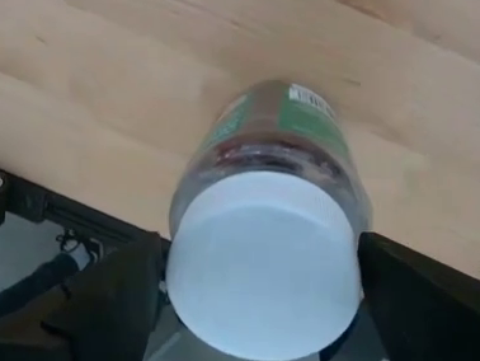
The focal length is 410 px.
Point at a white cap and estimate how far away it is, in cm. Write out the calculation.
Location: (263, 277)
Edge pixels: (168, 266), (357, 266)
Size in pixels = 357 - 168 = 189 px
True size ≈ 4.3 cm
Depth = focal length · true size / size in pixels = 410 · 4.3 / 189 = 9.3 cm
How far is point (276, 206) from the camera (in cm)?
9.1
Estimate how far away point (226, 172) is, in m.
0.103
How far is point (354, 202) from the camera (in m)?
0.111
